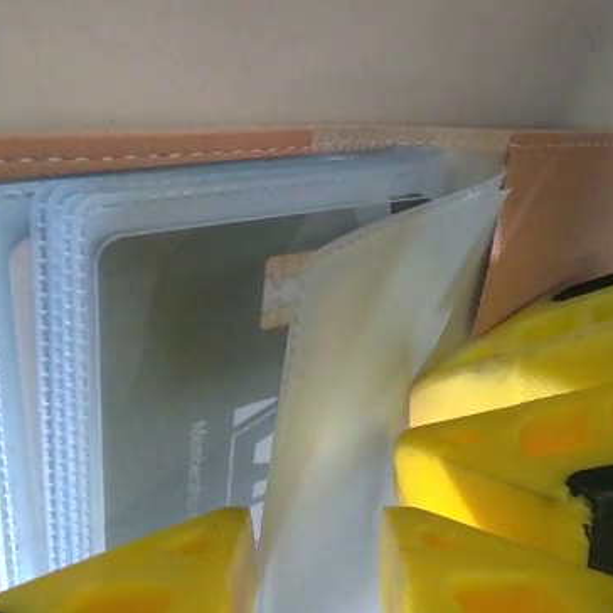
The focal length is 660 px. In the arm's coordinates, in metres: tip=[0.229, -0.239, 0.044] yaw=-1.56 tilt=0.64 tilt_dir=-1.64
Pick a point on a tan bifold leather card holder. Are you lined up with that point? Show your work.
Tan bifold leather card holder: pixel (586, 189)
Where the gripper would land, going straight down: (244, 463)
Error right in the image ≈ 0.088 m
Error up in the image ≈ 0.027 m
Image right, in the arm's axes = (cos(yaw), sin(yaw)) = (cos(-1.56), sin(-1.56)) = (0.011, -1.000)
Image up, in the arm's axes = (-sin(yaw), cos(yaw)) = (1.000, 0.011)
Move = error right × image right + error up × image up = 0.088 × (0.011, -1.000) + 0.027 × (1.000, 0.011) = (0.028, -0.088) m
Target = tip + move = (0.229, -0.239) + (0.028, -0.088) = (0.257, -0.327) m
Distance to move = √(0.028² + (-0.088)²) = 0.092 m
Lined up (within 0.02 m)? 0.092 ≥ 0.02, so no
